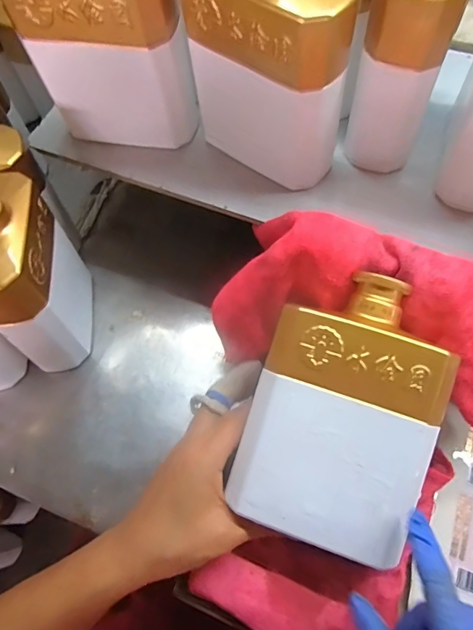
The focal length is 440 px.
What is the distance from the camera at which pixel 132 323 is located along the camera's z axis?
428mm

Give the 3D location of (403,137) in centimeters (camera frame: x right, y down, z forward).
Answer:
(12.5, -13.2, 32.1)

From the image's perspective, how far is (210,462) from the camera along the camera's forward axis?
0.278 meters

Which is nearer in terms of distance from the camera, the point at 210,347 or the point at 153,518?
the point at 153,518

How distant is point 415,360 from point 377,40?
19.5 centimetres

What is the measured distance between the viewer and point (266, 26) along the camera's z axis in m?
0.240

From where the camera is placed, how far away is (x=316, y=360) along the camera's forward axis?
26.2cm

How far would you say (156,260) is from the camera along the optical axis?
477 mm

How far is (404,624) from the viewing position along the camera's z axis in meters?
0.246

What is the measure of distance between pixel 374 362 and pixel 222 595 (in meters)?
0.176

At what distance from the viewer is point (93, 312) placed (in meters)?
0.430

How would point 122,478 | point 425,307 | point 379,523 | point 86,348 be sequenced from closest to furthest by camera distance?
point 379,523, point 425,307, point 122,478, point 86,348

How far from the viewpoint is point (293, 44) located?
23.8 centimetres

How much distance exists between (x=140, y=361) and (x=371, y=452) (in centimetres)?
23.0

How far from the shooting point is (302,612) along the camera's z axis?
0.277m

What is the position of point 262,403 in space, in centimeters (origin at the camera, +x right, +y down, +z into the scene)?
(1.7, 5.5, 27.2)

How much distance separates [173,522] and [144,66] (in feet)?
0.981

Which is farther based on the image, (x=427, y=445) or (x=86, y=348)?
(x=86, y=348)

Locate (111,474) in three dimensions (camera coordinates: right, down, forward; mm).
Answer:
(-101, 130, 363)

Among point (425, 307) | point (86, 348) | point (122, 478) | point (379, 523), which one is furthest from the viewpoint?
point (86, 348)

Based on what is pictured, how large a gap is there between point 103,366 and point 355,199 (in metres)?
0.264

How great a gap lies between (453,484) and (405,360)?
6.36 inches

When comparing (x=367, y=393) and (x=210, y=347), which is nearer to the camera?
(x=367, y=393)
